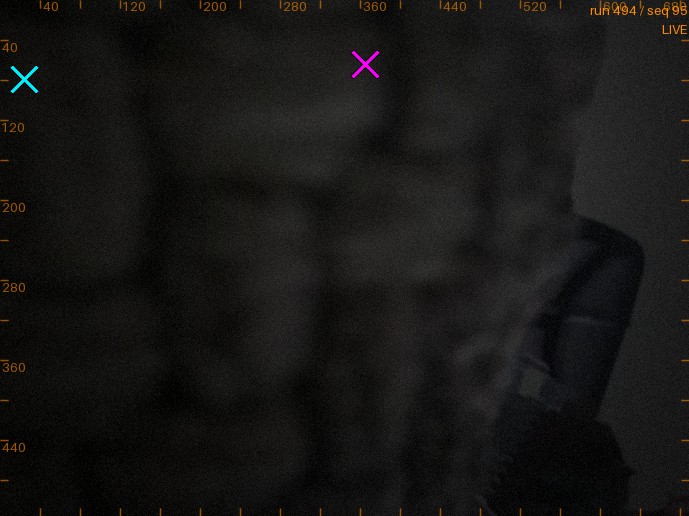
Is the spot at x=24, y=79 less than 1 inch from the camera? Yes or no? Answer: no
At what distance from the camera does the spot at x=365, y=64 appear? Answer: Somewhere near 1.9 inches.
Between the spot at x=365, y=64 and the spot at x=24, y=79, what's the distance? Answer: Straight line: 0.6 inches.
